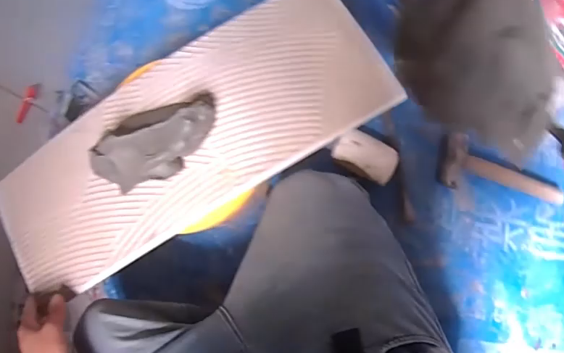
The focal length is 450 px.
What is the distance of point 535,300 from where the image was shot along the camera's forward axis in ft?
2.32

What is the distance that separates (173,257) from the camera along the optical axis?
0.78m

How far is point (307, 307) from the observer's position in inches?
20.17

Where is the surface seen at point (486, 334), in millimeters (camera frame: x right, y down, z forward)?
(368, 281, 706)

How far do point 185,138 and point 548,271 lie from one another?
2.228ft

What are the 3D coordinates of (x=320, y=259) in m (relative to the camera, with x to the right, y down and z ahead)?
(0.047, 0.103, 0.548)

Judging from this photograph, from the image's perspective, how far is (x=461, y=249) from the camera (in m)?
0.74

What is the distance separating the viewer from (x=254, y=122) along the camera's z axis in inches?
22.33

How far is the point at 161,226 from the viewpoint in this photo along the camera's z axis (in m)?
0.55

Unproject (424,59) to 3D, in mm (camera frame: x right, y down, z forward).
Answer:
(100, -84, 299)

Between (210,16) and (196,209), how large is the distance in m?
0.51

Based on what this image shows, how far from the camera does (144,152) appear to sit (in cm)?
51.2

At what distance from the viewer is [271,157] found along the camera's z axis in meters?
0.56

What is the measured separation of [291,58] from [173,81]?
161 mm

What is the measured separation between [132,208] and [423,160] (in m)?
0.50

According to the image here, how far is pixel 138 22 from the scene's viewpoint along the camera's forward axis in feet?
2.92
